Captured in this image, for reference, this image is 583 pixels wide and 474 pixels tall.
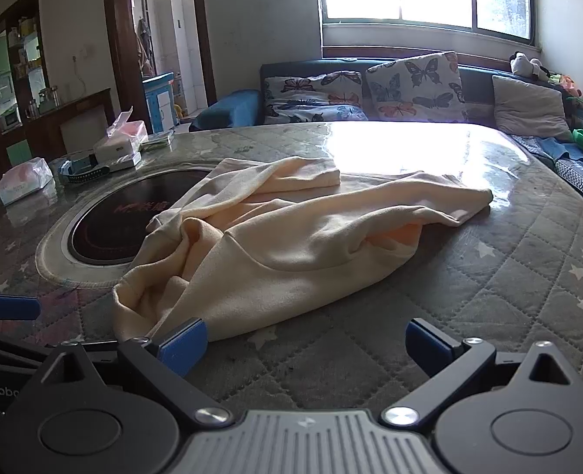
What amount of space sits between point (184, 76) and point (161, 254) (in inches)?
179.80

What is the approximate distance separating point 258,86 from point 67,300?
7.097 feet

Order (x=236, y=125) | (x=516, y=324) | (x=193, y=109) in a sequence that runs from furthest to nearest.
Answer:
1. (x=193, y=109)
2. (x=236, y=125)
3. (x=516, y=324)

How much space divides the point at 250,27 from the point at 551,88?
2.198m

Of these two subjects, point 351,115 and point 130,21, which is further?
point 130,21

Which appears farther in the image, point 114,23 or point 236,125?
point 114,23

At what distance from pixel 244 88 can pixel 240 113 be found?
71.2 centimetres

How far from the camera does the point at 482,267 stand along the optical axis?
241 mm

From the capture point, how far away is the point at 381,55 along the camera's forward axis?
2.150m

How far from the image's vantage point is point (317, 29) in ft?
6.094

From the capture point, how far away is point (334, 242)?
0.220 metres

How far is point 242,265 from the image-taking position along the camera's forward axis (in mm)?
209

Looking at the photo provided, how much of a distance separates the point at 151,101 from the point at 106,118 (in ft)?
2.315

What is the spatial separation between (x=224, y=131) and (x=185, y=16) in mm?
4380

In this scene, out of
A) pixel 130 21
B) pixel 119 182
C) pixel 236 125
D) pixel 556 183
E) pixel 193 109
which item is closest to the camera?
pixel 556 183

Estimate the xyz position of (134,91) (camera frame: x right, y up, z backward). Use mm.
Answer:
(-1321, 1210, -2264)

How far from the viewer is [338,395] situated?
0.532 ft

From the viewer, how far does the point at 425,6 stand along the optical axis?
215.8 centimetres

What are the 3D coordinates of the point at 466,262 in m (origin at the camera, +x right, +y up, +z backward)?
(0.150, -0.021, -0.249)

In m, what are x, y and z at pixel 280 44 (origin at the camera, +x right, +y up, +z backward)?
(-0.088, 1.322, -1.932)

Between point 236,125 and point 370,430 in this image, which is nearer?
point 370,430

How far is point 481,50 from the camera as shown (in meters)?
2.169

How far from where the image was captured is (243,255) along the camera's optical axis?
0.696ft
